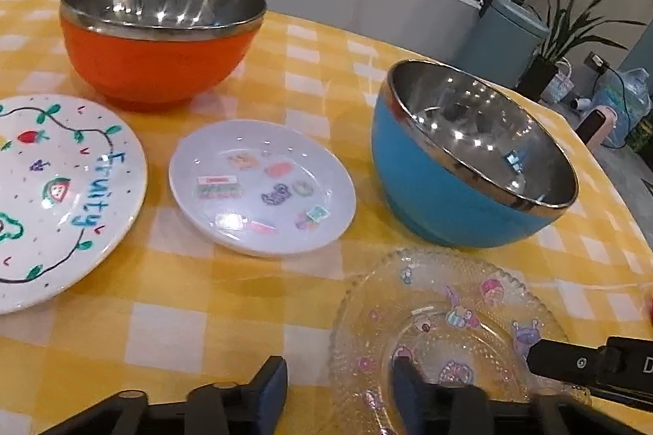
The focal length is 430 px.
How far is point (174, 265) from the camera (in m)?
0.175
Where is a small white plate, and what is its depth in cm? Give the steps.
Location: (260, 185)
Edges: (168, 173), (356, 204)
Size in the image = √((356 - 168)² + (204 - 173)²) = 191 px
Real size ≈ 9.3 cm
Distance = focal length · real size / size in the image = 430 · 9.3 / 191 = 20.9 cm
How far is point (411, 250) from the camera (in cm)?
22.8
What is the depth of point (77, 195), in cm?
17.0
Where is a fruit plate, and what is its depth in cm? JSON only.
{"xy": [11, 200], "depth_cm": 15.3}
